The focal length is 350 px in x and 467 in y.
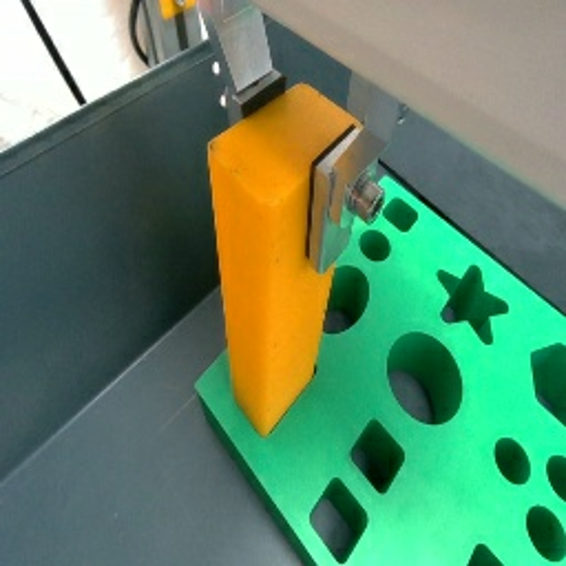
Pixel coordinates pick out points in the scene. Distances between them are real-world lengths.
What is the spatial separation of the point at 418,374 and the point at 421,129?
21.3 cm

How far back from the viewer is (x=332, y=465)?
0.215 metres

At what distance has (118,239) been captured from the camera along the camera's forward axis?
25.3 cm

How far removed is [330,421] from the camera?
0.746 feet

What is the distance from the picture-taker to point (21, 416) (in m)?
0.247

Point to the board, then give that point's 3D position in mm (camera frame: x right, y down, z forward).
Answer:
(500, 381), at (158, 52, 241)

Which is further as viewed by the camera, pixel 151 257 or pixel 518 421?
pixel 151 257

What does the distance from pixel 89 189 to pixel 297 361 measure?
0.528 ft

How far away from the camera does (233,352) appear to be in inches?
7.73

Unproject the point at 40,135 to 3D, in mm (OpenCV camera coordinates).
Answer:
(-139, -65, 202)

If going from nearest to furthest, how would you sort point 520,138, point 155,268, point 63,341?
1. point 520,138
2. point 63,341
3. point 155,268

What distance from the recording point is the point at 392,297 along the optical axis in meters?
0.270

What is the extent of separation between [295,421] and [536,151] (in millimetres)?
191

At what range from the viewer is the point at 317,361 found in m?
0.246

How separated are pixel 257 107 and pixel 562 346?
268 mm

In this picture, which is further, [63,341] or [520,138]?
[63,341]

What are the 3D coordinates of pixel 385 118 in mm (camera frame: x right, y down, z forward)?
(32, -37, 102)

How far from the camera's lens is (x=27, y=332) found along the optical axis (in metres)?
0.231
